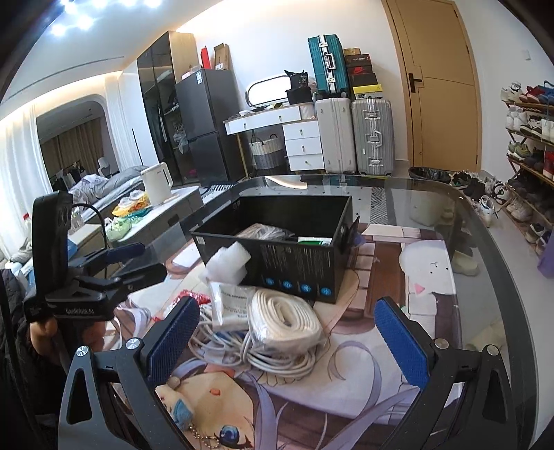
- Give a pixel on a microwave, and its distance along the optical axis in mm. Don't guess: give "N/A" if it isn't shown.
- N/A
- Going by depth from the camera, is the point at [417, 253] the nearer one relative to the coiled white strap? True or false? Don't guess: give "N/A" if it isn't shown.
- false
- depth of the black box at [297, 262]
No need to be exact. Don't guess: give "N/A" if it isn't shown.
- 206 mm
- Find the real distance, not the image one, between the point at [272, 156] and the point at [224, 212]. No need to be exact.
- 1936 mm
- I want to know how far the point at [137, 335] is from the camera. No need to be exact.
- 204 mm
